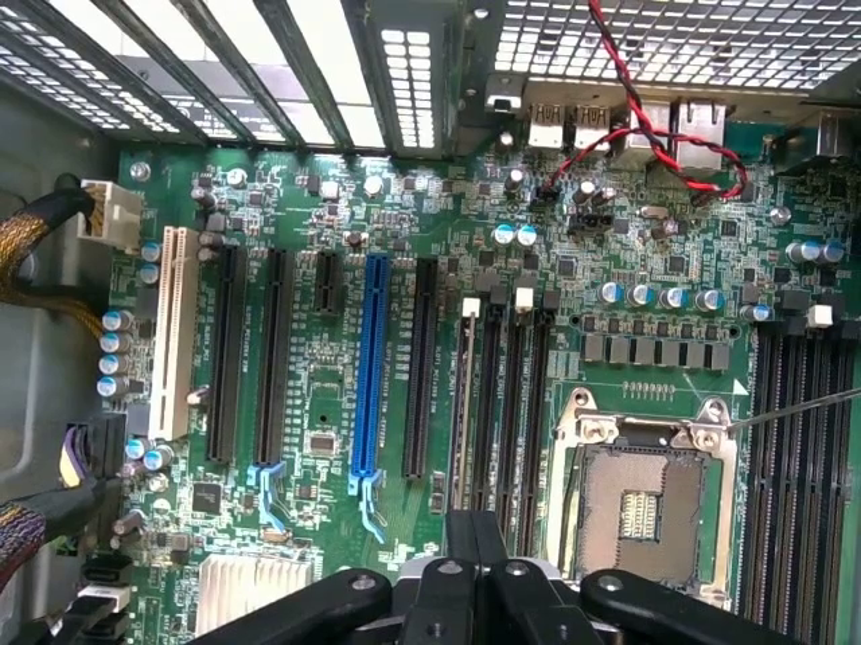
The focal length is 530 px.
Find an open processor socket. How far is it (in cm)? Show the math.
Pixel: (639, 504)
Edges: (549, 490), (733, 503)
Size in the image = √((733 - 549)² + (503 - 490)²) = 184 px
True size ≈ 7.7 cm
Depth = focal length × true size / size in the image = 530 × 7.7 / 184 = 22.2 cm
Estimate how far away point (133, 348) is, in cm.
22.4
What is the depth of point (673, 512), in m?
0.219
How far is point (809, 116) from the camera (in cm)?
19.8
